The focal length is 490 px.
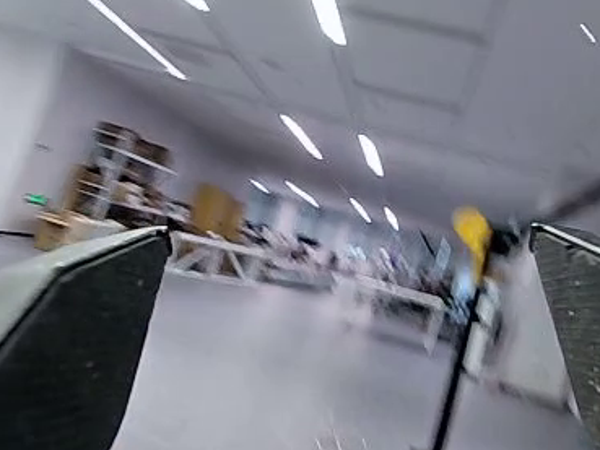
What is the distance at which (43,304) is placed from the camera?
66 mm

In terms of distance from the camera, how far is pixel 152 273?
98mm

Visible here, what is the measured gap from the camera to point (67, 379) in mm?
71

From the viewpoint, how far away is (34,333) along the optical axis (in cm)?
6.4

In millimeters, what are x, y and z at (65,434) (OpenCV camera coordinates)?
(-32, 28, 71)

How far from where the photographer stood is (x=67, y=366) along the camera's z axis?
71 mm

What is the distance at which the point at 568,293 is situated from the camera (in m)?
0.09

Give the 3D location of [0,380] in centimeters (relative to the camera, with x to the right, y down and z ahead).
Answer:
(-3.3, 1.7, 5.9)

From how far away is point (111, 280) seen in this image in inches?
3.19

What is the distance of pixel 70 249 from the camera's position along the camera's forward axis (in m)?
0.08

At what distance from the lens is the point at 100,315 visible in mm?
79

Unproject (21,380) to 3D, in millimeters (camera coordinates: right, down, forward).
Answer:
(-33, 19, 62)
